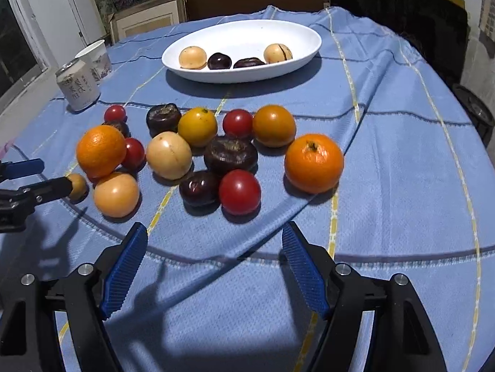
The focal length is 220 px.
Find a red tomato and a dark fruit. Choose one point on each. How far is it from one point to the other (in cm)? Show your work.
Red tomato: at (239, 189), depth ≈ 14.5 cm
Dark fruit: at (225, 153), depth ≈ 17.4 cm
Difference across the image ≈ 2.6 cm
Depth difference = 17.4 - 14.5 = 2.9 cm
Distance = √(difference across the image² + depth difference²) = √(2.6² + 2.9²) = 3.9 cm
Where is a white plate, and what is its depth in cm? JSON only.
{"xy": [243, 38], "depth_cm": 38.0}
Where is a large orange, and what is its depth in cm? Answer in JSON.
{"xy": [314, 160], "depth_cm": 13.6}
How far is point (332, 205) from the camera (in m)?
0.147
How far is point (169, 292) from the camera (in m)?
0.128
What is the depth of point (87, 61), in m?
0.362
